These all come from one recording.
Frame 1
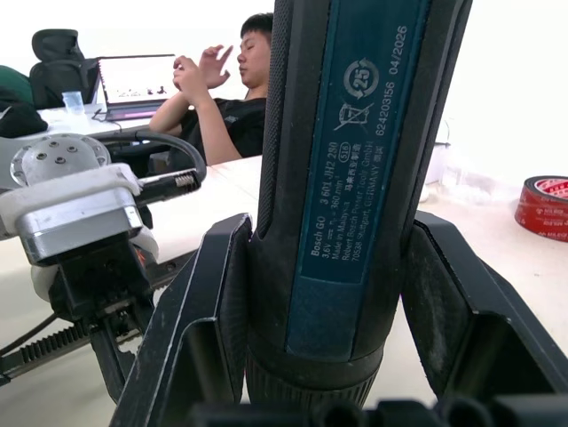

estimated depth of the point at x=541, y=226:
0.456 m
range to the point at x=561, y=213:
0.436 m
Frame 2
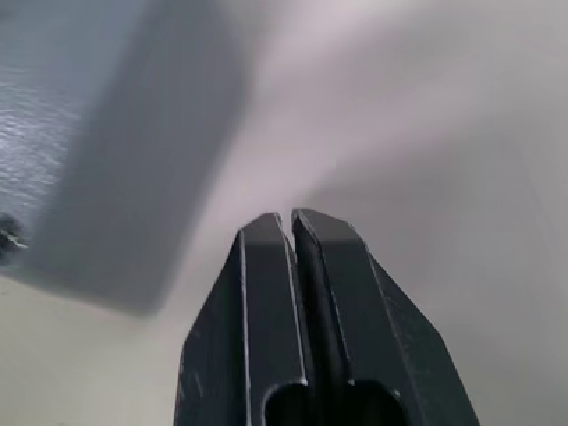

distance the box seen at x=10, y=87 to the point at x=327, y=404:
0.076 m
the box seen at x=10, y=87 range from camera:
0.094 m
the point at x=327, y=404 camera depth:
0.064 m
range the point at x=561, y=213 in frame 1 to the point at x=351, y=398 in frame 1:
0.490 m
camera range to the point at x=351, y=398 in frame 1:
0.086 m
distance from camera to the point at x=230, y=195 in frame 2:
0.141 m
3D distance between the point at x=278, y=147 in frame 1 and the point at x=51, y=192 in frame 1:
0.089 m
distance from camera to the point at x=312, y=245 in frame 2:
0.079 m
